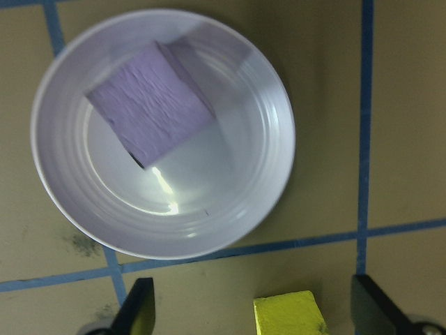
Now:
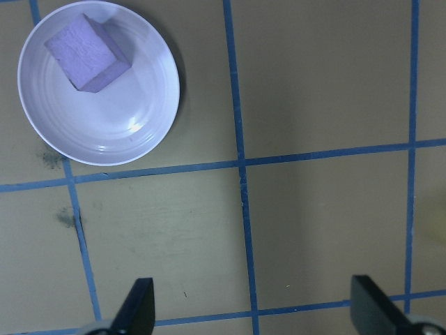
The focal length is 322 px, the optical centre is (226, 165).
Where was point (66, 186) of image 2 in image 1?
[109, 278]
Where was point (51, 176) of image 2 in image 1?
[87, 266]
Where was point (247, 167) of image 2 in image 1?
[368, 239]
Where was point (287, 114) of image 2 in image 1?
[433, 167]
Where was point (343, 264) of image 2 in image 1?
out of view
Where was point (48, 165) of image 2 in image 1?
[81, 252]
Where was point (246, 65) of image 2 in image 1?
[385, 100]
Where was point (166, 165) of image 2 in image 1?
[256, 243]
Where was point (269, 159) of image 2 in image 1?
[399, 228]
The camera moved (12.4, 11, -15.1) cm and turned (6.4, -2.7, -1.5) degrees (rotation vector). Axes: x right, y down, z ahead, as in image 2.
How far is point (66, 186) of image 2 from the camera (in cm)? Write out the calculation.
Match in image 1: (109, 278)
Lens distortion: small
Corrected for the turn = (109, 278) rotated by (-6.4, 2.7, 1.5) degrees = (117, 315)
Disparity in y = 315 - 186 = 129 px
Pixels from centre = 315 - 165 = 150 px
Depth = (focal length * move down - pixels from centre * move ahead) / disparity = (322 * 11 - 150 * (-15.1)) / 129 = (3542 - (-2265)) / 129 = 5807 / 129 = 45.0 cm
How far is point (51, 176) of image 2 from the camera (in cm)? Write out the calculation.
Match in image 1: (87, 266)
Lens distortion: small
Corrected for the turn = (87, 266) rotated by (-6.4, 2.7, 1.5) degrees = (96, 301)
Disparity in y = 301 - 176 = 125 px
Pixels from centre = 301 - 165 = 136 px
Depth = (focal length * move down - pixels from centre * move ahead) / disparity = (322 * 11 - 136 * (-15.1)) / 125 = (3542 - (-2053.6)) / 125 = 5595.6 / 125 = 44.8 cm
